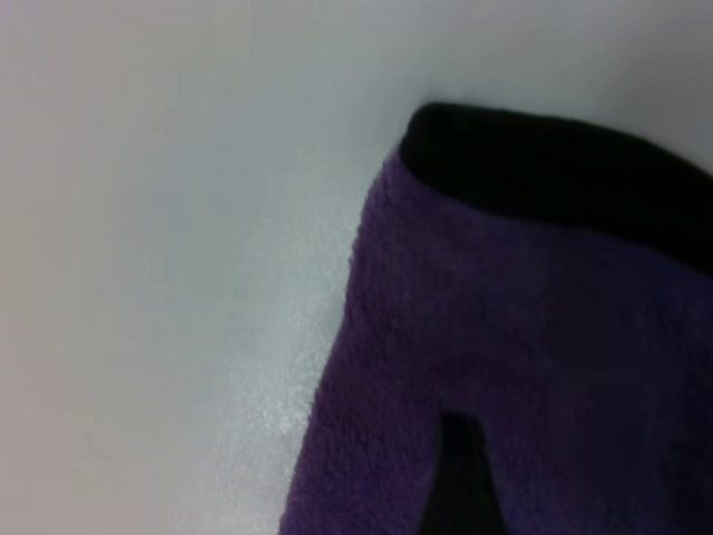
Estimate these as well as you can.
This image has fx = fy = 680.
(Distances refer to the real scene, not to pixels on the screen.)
> Work out how far the spot at pixel column 580, row 418 is from the spot at pixel column 661, row 329. Reply in plain English.
The actual distance between the spot at pixel column 580, row 418 and the spot at pixel column 661, row 329 is close to 1.1 inches.
> Quick one: depth of the spot at pixel column 580, row 418? Reply in plain English.
The spot at pixel column 580, row 418 has a depth from the camera of 6.2 inches.
> Distance of the spot at pixel column 52, row 169 from the lens? Reply in plain English.
The camera is separated from the spot at pixel column 52, row 169 by 6.5 inches.
> The spot at pixel column 81, row 505 and the spot at pixel column 305, row 59: distance? Reply in plain English.
Taking depth into account, the spot at pixel column 81, row 505 and the spot at pixel column 305, row 59 are 5.0 inches apart.
> So how far away from us is the spot at pixel column 338, row 158 in this picture? Reply in plain English.
The distance between the lens and the spot at pixel column 338, row 158 is 6.3 inches.
> Camera-to-spot at pixel column 305, row 59 range? Reply in plain English.
From the lens, the spot at pixel column 305, row 59 is about 6.2 inches away.
> Would you say the spot at pixel column 709, row 68 is behind the spot at pixel column 81, row 505, depth-wise, from the camera's view? (yes/no)
no
